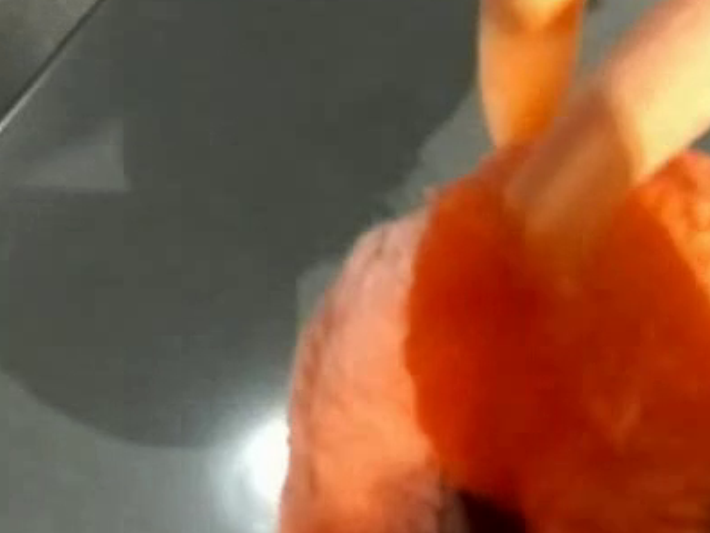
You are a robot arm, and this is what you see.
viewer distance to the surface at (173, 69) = 0.40 metres
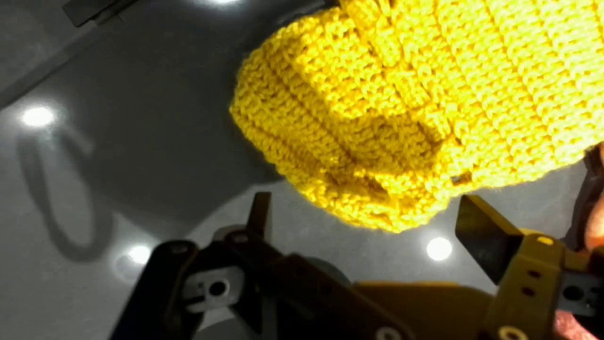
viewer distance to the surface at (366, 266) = 0.26 metres
